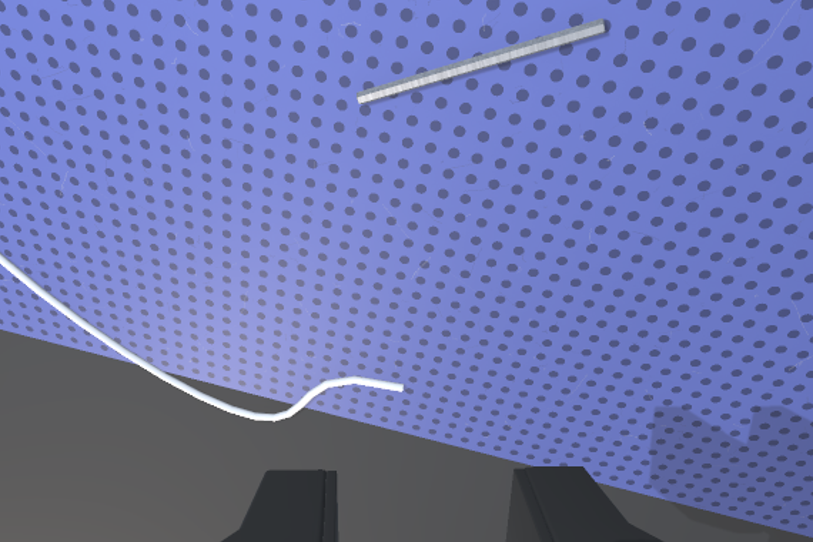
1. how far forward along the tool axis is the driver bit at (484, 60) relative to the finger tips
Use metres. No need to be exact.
About 0.16 metres, forward only.
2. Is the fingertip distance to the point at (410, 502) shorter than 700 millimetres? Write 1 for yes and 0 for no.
1
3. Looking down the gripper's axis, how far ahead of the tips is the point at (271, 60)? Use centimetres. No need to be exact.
18 centimetres forward.
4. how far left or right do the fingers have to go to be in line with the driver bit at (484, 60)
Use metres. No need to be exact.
0.03 metres right.
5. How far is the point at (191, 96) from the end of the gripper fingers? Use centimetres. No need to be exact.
Looks like 21 centimetres.
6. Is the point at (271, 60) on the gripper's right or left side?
The point at (271, 60)? left.
